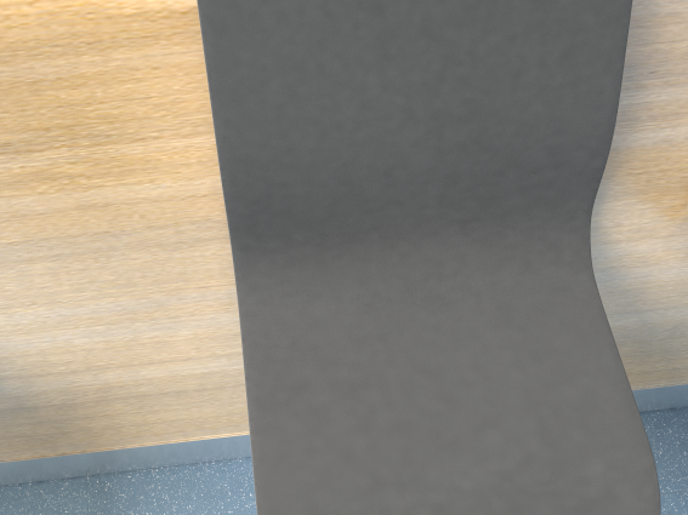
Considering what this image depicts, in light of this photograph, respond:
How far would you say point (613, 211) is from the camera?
152 cm

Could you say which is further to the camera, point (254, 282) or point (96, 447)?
point (96, 447)

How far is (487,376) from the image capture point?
1.40 metres

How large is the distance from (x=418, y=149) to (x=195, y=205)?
31cm

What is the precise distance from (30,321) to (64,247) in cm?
15

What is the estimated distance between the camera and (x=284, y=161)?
51.8 inches

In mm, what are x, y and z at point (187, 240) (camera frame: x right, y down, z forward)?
(-214, -23, 1462)

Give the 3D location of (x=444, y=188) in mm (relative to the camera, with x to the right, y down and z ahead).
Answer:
(129, -89, 1389)

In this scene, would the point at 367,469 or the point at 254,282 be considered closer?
the point at 367,469

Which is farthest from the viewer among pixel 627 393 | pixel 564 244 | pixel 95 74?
pixel 564 244

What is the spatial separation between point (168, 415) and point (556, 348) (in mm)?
620

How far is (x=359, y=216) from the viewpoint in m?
1.41

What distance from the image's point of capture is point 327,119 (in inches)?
50.6

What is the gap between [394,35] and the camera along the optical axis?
123 centimetres

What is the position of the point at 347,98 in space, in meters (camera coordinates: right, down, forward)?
(0.00, -0.19, 1.27)

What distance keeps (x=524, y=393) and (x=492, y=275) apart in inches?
7.2

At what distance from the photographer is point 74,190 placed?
139cm

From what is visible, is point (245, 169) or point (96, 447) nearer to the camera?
point (245, 169)

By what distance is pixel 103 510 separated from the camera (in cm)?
170

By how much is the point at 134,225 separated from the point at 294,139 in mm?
279

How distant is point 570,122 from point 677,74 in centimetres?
17

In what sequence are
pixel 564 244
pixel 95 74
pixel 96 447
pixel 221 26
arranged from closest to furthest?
1. pixel 221 26
2. pixel 95 74
3. pixel 564 244
4. pixel 96 447

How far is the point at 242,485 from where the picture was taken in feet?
5.67
